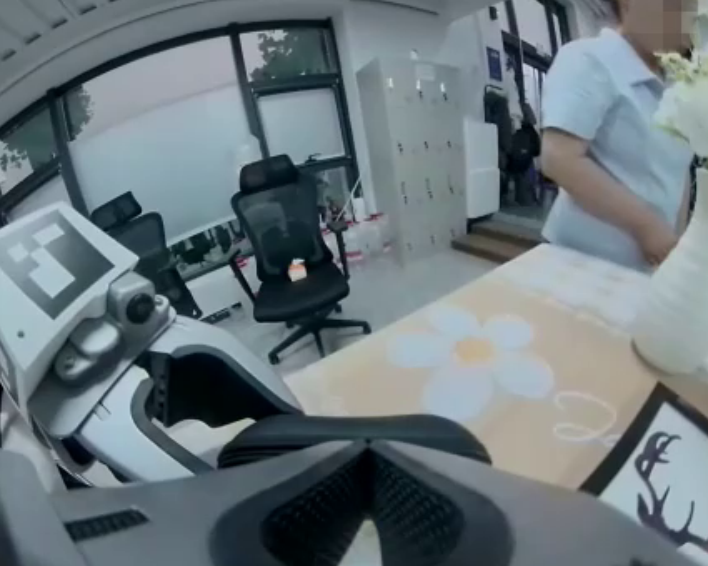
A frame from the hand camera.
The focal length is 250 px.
Relative to the camera, the spot at pixel [470, 180] sits at a depth of 2.4 metres.
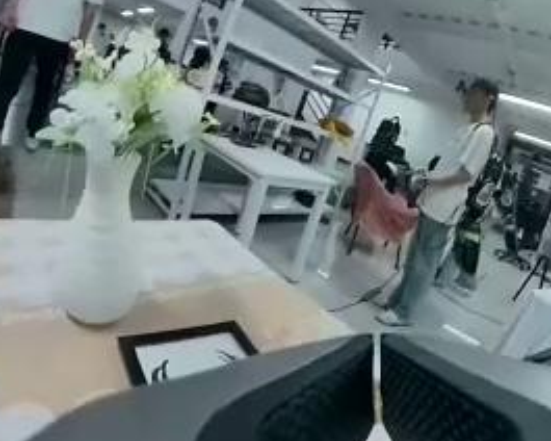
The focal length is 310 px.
Relative to the camera, the spot at pixel [119, 335] sits at a depth of 0.4 metres.
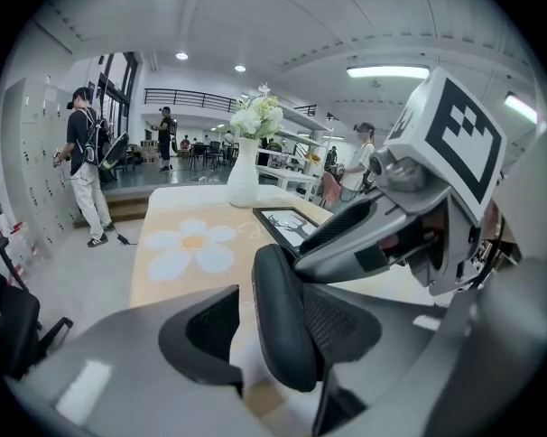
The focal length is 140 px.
Relative to the camera, the spot at pixel [274, 222] sits at a depth of 0.3 metres.
